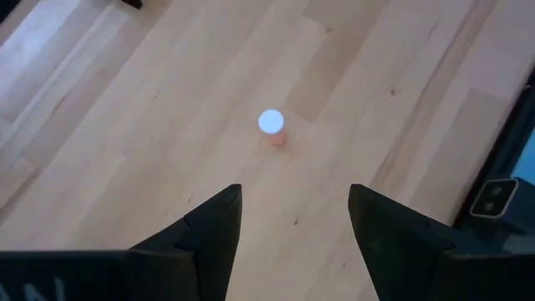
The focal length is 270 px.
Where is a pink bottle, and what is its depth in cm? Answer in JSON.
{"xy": [272, 118], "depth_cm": 28.4}
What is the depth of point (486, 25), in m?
0.343
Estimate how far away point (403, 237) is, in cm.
6.8
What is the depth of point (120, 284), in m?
0.036
